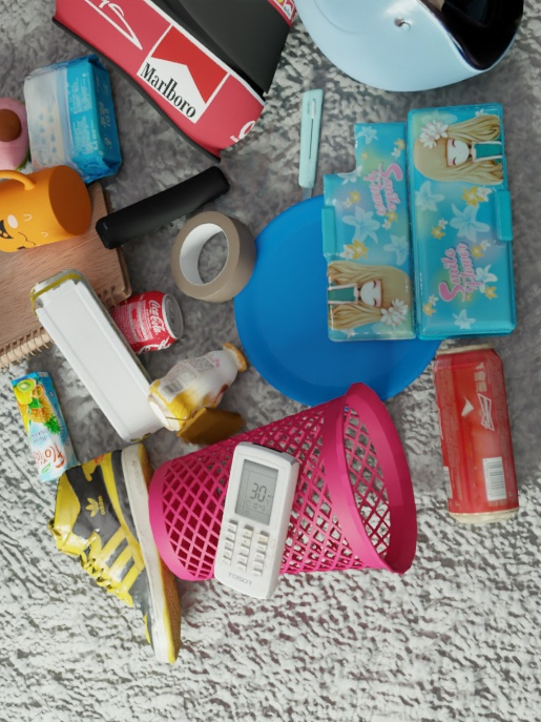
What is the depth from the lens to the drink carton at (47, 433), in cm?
111.3
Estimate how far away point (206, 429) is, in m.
0.991
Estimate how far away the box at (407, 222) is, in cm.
94.8
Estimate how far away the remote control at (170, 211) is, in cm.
104.3
